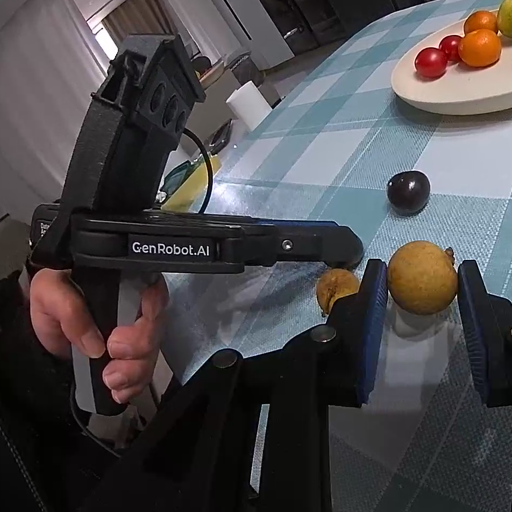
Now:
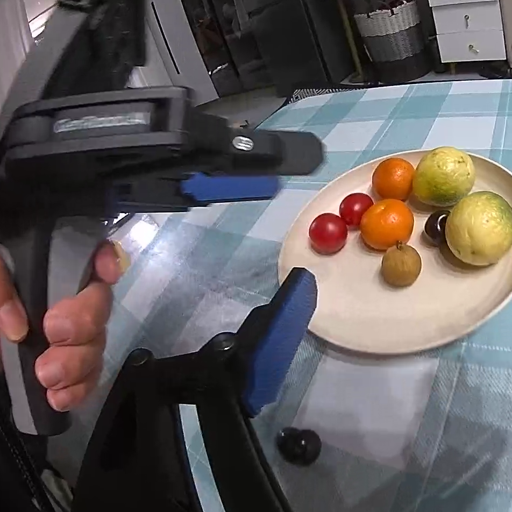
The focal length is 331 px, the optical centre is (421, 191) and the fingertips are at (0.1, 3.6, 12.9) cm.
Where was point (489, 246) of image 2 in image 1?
out of view
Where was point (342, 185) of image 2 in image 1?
[439, 33]
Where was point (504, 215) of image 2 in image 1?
out of view
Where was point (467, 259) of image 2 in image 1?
out of view
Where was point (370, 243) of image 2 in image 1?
[467, 62]
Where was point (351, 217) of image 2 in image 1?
[449, 50]
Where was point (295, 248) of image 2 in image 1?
[403, 79]
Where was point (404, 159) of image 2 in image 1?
[488, 11]
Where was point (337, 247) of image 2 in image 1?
[440, 71]
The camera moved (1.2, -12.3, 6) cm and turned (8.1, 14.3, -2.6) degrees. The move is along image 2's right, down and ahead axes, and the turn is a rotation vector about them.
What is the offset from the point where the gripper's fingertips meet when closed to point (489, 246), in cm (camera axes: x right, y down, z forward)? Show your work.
In image 1: out of view, so can't triangulate
Depth by eye ≈ 20.8 cm
Right of the camera = (x - centre x) * depth / focal length = (489 - 421) * 20.8 / 331 = 4.3 cm
Down from the camera = (y - centre y) * depth / focal length = (246 - 191) * 20.8 / 331 = 3.5 cm
From the fingertips = (right, down, depth) - fingertips = (4.3, 3.5, 20.8) - (0.1, 3.6, 12.9) = (4.2, -0.1, 7.9) cm
Between the fingers? no
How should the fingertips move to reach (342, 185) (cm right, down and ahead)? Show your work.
In image 1: (439, 33)
Lens distortion: too large to triangulate
Depth by eye ≈ 32.3 cm
Right of the camera = (x - centre x) * depth / focal length = (342 - 421) * 32.3 / 331 = -7.7 cm
Down from the camera = (y - centre y) * depth / focal length = (185 - 191) * 32.3 / 331 = -0.6 cm
From the fingertips = (right, down, depth) - fingertips = (-7.7, -0.6, 32.3) - (0.1, 3.6, 12.9) = (-7.8, -4.2, 19.4) cm
Between the fingers? no
